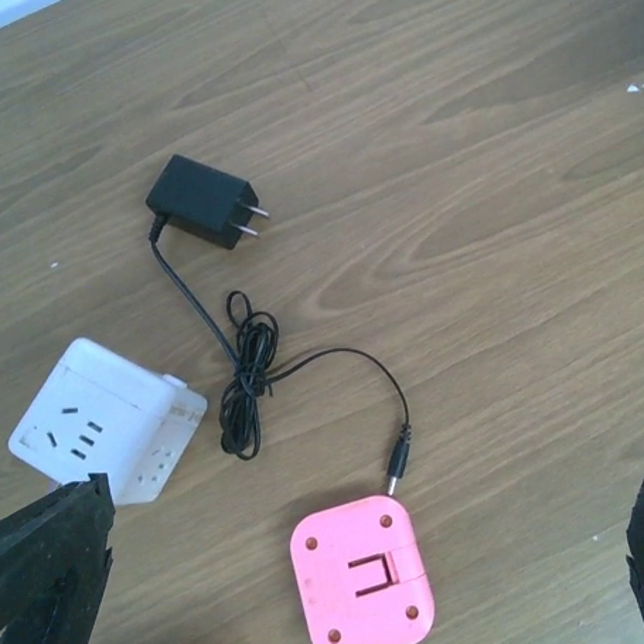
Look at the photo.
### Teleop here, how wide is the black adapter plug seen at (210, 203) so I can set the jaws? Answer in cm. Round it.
approx. 4 cm

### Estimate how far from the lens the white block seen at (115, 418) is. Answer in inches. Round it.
approx. 9 in

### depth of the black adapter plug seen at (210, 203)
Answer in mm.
approx. 299 mm

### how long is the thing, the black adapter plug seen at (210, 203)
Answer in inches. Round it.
approx. 2 in

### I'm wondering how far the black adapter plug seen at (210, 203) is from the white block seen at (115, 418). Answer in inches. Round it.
approx. 5 in

